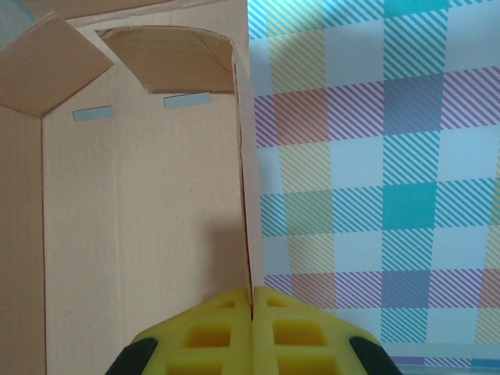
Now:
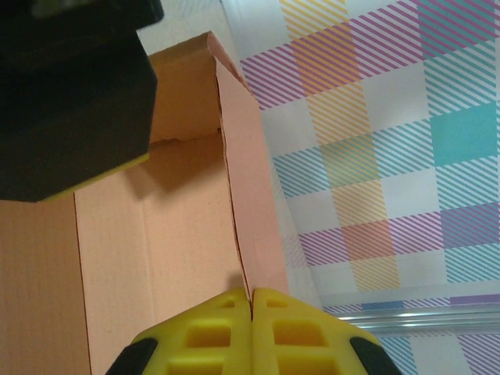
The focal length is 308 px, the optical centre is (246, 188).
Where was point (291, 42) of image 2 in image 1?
[273, 94]
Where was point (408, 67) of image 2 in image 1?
[371, 139]
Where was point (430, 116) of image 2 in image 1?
[384, 185]
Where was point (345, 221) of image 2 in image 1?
[297, 270]
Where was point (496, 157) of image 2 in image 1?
[432, 230]
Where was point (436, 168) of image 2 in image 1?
[383, 231]
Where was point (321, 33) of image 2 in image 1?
[301, 93]
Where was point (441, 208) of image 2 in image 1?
[383, 269]
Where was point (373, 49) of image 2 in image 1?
[343, 117]
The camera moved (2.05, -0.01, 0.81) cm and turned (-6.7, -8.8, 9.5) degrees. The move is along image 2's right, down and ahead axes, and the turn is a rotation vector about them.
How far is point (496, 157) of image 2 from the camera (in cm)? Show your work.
Same point in image 1: (432, 230)
Lens distortion: small
Without the rotation = (432, 230) rotated by (6.7, 8.8, -9.5) degrees = (505, 158)
Shift in x = 505 - 496 = 9 px, too small to triangulate
Depth by eye ~ 48.9 cm
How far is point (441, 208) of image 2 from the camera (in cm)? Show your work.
Same point in image 1: (383, 269)
Lens distortion: small
Without the rotation = (383, 269) rotated by (6.7, 8.8, -9.5) degrees = (450, 208)
Shift in x = 450 - 441 = 9 px, too small to triangulate
Depth by eye ~ 54.8 cm
